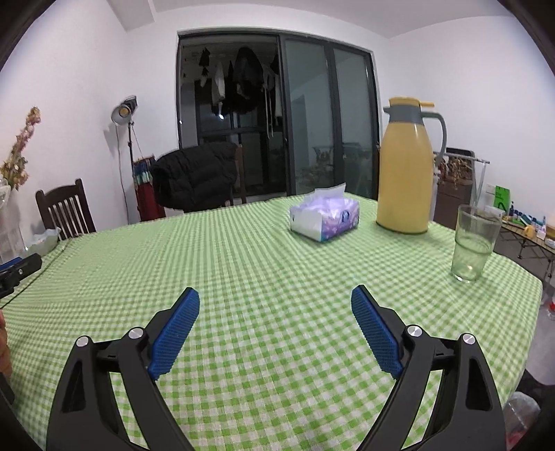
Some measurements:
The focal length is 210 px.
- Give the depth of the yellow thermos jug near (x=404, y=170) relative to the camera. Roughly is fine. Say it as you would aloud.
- Thirty-eight centimetres.
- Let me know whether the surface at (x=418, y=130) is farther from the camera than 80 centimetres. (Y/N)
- N.
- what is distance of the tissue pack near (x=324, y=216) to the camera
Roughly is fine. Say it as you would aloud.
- Thirty-nine centimetres.
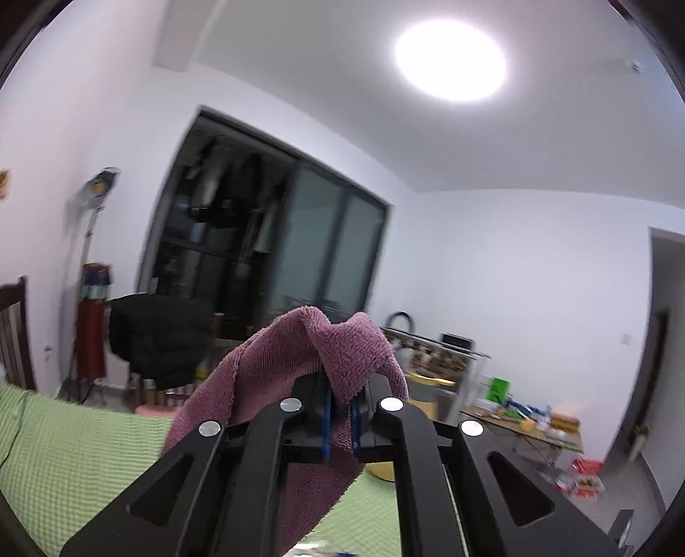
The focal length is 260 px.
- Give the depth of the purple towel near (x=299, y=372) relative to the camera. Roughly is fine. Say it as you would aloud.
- Ten centimetres.
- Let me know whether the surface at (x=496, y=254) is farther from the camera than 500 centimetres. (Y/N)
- N.
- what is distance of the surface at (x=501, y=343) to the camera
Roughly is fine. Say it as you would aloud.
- Two hundred twelve centimetres.
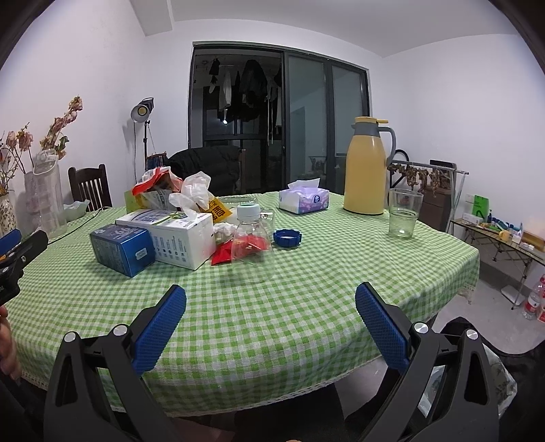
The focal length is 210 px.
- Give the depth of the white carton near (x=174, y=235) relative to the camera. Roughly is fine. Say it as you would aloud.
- Twenty-nine centimetres.
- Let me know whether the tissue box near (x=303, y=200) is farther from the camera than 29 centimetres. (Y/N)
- Y.
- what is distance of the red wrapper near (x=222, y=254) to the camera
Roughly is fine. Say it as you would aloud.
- Thirty-three centimetres.
